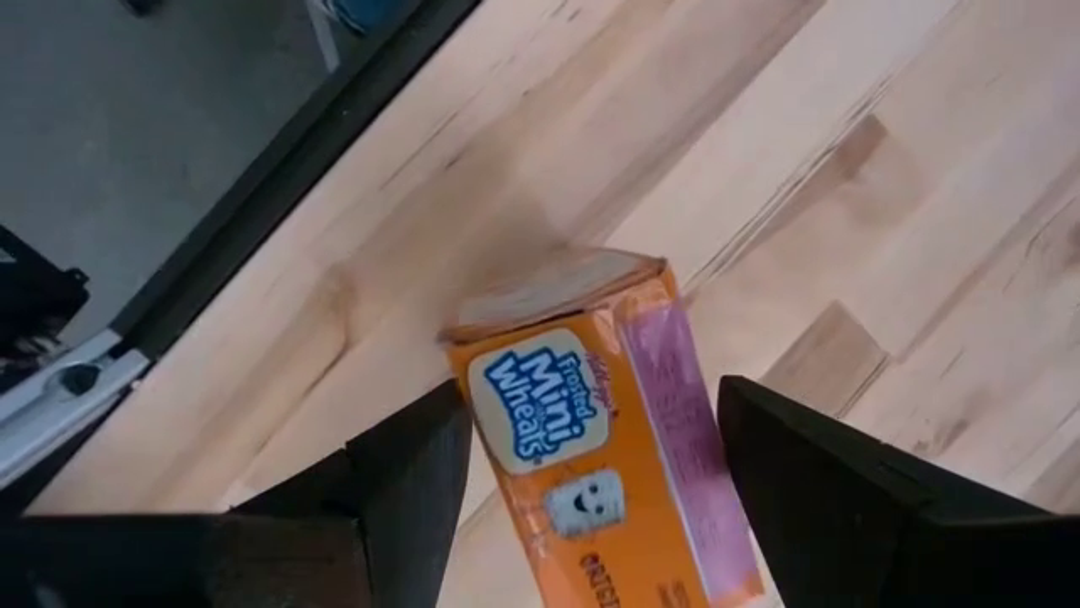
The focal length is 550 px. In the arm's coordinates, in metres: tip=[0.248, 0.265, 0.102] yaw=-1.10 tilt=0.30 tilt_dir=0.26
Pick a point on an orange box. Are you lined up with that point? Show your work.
Orange box: pixel (567, 343)
Spot straight below the gripper: (603, 398)
Offset right in the image ≈ -0.008 m
Offset up in the image ≈ 0.013 m
Image right, in the arm's axes = (cos(yaw), sin(yaw)) = (cos(-1.10), sin(-1.10)) = (0.454, -0.891)
Image up, in the arm's axes = (-sin(yaw), cos(yaw)) = (0.891, 0.454)
Move = offset right * image right + offset up * image up = -0.008 * (0.454, -0.891) + 0.013 * (0.891, 0.454) = (0.008, 0.013) m
Goal = tip + move = (0.248, 0.265) + (0.008, 0.013) = (0.256, 0.278) m
Distance to move = sqrt(0.008^2 + 0.013^2) = 0.015 m
Lined up (within 0.02 m)? 0.015 < 0.02, so yes
